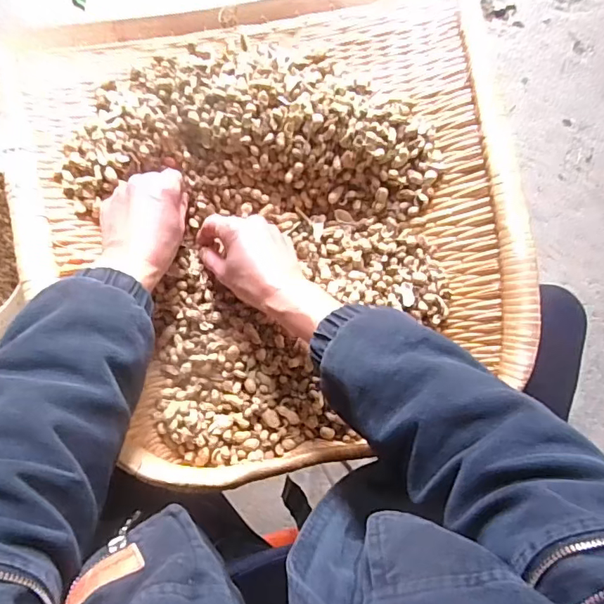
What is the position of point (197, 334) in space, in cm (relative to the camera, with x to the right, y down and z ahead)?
(-11.1, 3.5, 52.1)

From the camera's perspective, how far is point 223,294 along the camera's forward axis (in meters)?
0.534

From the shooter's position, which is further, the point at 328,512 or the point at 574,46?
the point at 574,46

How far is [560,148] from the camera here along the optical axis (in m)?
1.087

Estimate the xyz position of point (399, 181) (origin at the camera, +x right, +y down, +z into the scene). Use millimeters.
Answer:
(103, -128, 542)

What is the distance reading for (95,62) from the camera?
55.2cm

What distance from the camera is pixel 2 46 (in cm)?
52.0

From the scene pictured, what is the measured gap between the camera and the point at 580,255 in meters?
1.091

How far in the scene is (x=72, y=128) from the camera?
0.529m

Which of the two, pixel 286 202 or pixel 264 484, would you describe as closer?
pixel 286 202

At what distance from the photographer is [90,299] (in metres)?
0.366

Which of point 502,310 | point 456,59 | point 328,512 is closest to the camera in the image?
point 328,512

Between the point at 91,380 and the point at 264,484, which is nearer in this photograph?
the point at 91,380

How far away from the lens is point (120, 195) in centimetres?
46.8

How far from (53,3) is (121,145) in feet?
2.300

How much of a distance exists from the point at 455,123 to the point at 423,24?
0.408 feet

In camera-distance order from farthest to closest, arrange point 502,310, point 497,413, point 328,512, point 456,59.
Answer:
point 456,59 > point 502,310 > point 328,512 > point 497,413

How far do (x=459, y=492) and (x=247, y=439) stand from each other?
0.842 ft

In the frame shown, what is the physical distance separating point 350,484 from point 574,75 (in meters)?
1.054

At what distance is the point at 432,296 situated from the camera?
521 millimetres

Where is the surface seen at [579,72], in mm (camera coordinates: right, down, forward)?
(582, -481, 1094)

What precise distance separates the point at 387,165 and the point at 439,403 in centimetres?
29.5

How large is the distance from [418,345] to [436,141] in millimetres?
267
